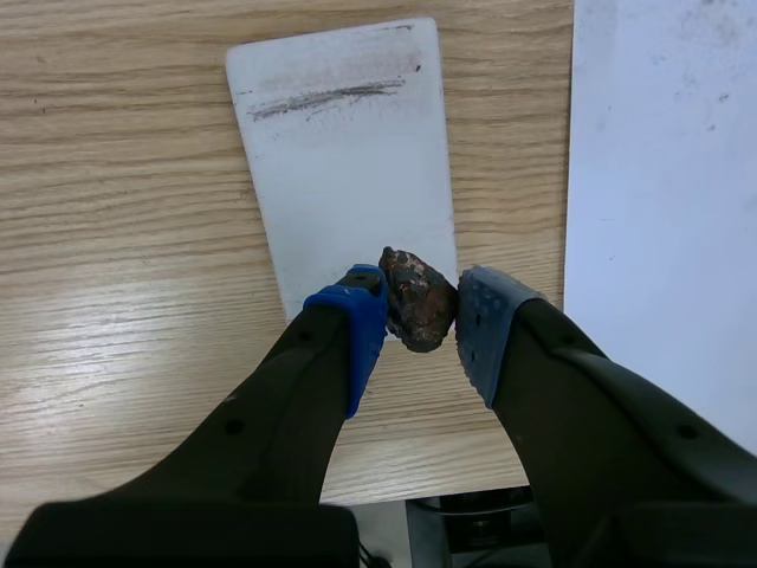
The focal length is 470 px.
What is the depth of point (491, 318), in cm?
11.7
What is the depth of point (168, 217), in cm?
15.8
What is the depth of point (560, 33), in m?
0.140
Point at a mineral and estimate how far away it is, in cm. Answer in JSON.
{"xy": [415, 296], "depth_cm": 13.1}
